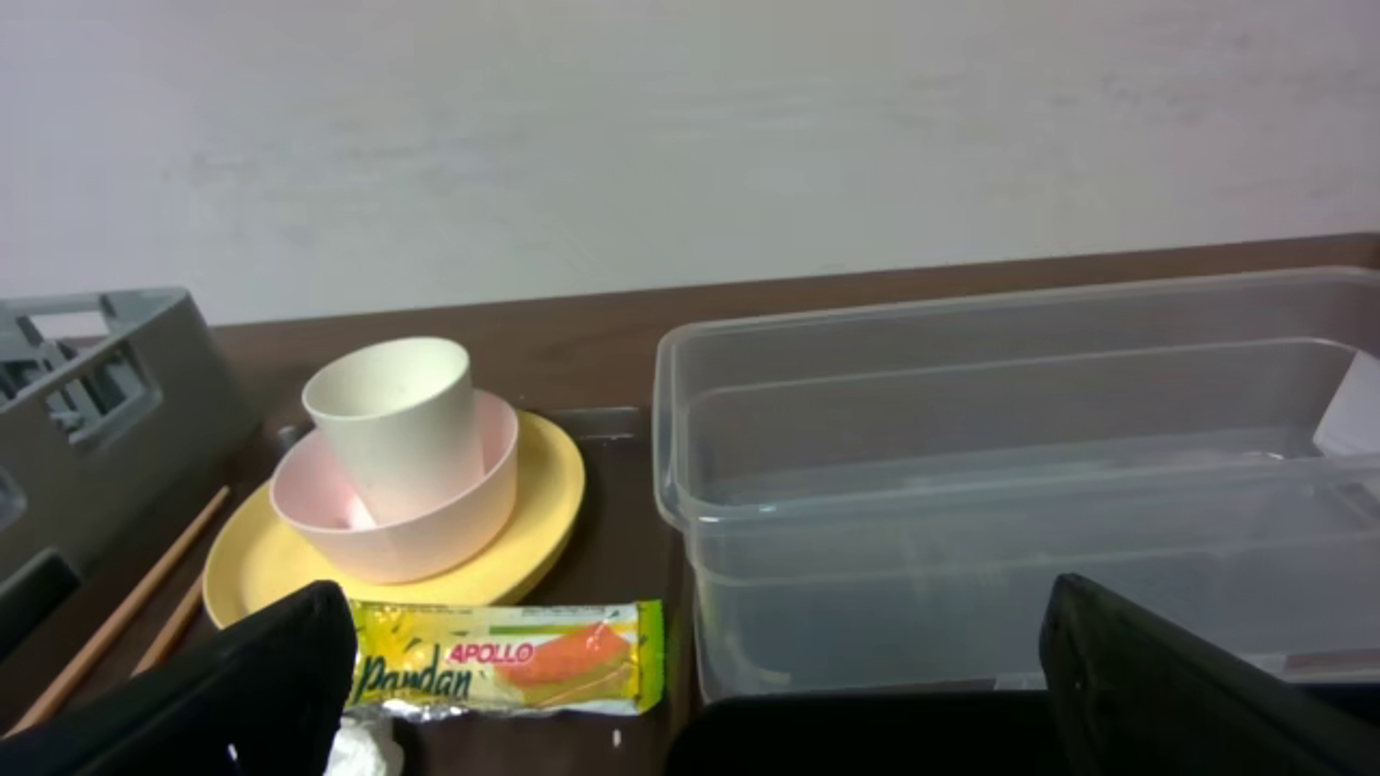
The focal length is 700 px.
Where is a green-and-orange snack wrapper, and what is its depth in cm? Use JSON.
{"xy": [453, 660], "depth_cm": 26.9}
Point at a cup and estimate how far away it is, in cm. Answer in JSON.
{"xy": [423, 421], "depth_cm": 30.1}
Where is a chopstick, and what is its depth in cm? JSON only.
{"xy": [59, 686], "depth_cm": 29.7}
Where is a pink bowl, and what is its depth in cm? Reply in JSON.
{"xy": [415, 548], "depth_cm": 31.3}
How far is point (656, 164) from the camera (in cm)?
56.5
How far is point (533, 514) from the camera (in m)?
0.359
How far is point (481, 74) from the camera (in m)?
0.534
